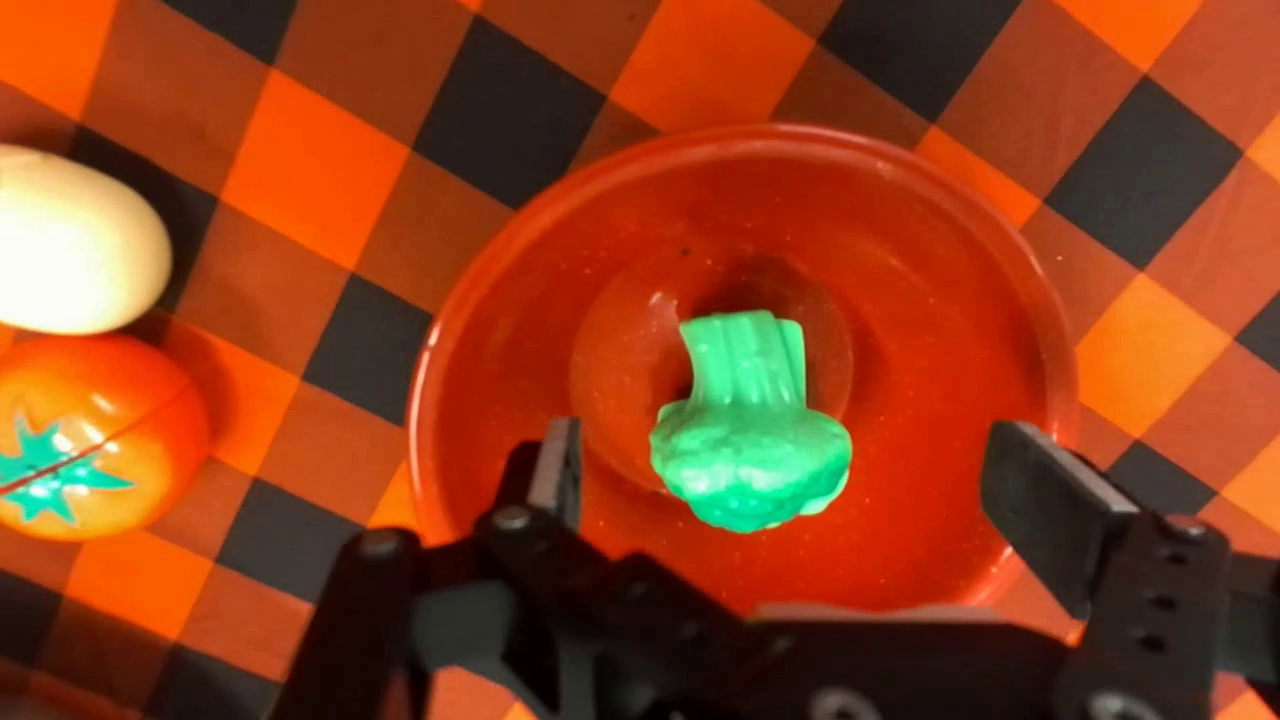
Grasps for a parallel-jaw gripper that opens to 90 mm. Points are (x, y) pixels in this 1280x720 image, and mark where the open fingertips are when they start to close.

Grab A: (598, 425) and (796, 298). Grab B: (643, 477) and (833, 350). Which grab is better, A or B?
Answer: B

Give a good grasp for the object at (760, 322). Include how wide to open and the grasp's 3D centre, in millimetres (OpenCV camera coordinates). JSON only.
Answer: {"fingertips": [[617, 452], [863, 369]], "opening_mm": 74, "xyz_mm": [28, 14, 212]}

